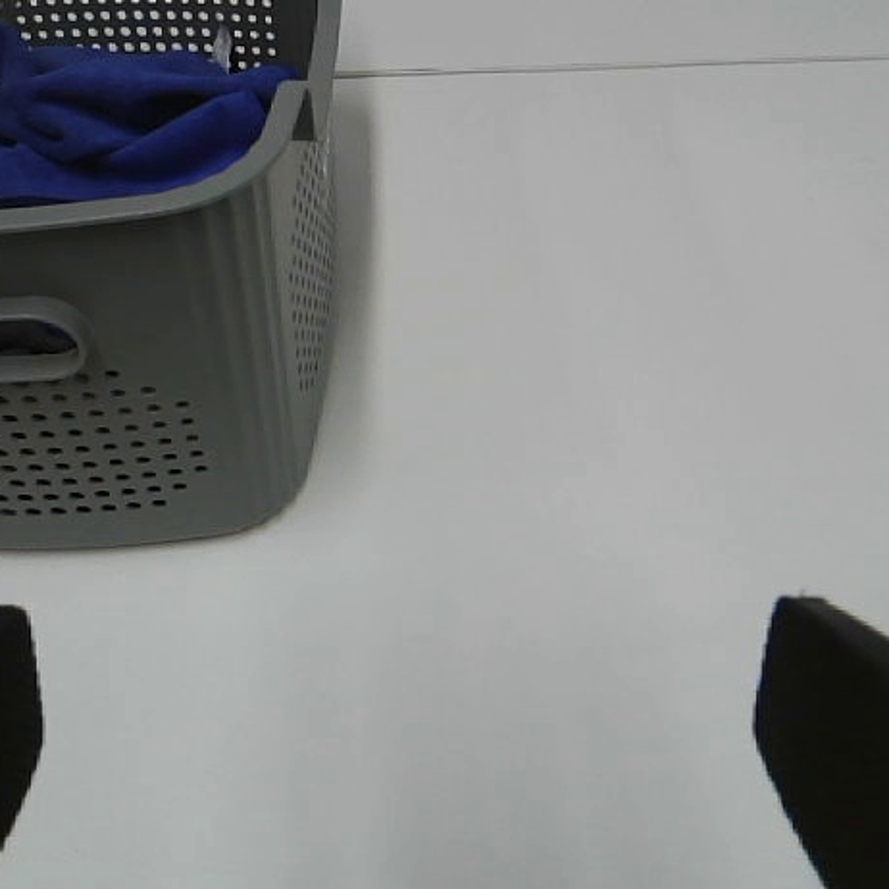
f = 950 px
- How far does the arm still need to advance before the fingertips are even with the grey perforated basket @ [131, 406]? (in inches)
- about 9.0 in
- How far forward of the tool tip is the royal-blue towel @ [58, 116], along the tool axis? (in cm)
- about 41.2 cm
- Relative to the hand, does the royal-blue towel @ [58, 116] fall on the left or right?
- left
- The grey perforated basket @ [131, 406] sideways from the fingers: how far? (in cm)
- left: 9.5 cm
